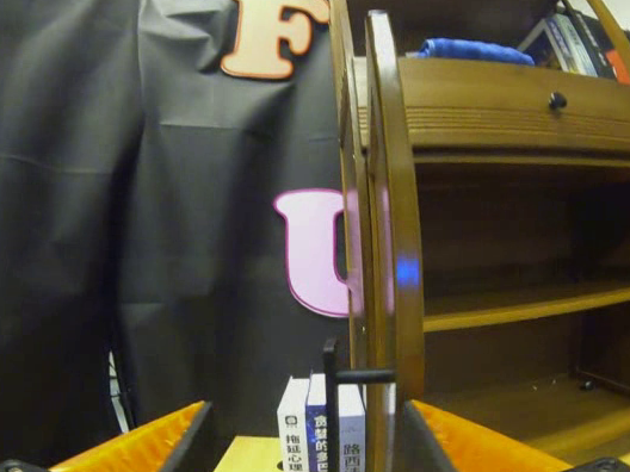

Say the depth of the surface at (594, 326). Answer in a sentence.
The image puts the surface at (594, 326) at a depth of 0.637 metres.
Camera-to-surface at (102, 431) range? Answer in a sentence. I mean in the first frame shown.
The distance between the lens and the surface at (102, 431) is 0.470 metres.
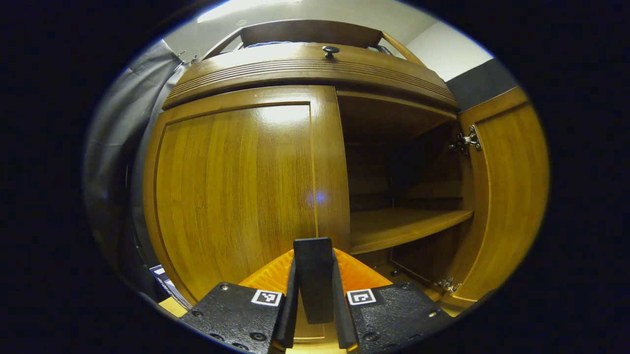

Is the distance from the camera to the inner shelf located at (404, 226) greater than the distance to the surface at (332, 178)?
yes
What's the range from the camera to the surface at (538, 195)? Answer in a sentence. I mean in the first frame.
The z-distance from the camera to the surface at (538, 195) is 0.699 metres.
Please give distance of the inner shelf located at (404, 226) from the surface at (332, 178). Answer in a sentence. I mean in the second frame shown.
The estimated distance from the surface at (332, 178) to the inner shelf located at (404, 226) is 0.160 metres.
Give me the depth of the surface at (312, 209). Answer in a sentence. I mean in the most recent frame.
Relative to the camera, the surface at (312, 209) sits at a depth of 0.134 metres.
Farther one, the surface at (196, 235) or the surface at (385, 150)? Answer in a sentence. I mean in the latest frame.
In terms of distance to the camera, between the surface at (196, 235) and the surface at (385, 150) the larger belongs to the surface at (385, 150).
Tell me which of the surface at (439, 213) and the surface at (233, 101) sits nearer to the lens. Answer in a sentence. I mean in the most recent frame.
Of the surface at (439, 213) and the surface at (233, 101), the camera is closer to the surface at (233, 101).
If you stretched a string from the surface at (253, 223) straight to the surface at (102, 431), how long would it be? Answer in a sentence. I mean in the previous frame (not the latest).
The surface at (253, 223) and the surface at (102, 431) are 0.498 metres apart.
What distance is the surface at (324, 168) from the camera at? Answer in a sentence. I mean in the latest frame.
Measured from the camera, the surface at (324, 168) is 0.137 metres away.
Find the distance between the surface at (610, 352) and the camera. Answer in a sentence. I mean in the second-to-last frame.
In camera coordinates, the surface at (610, 352) has a depth of 0.568 metres.
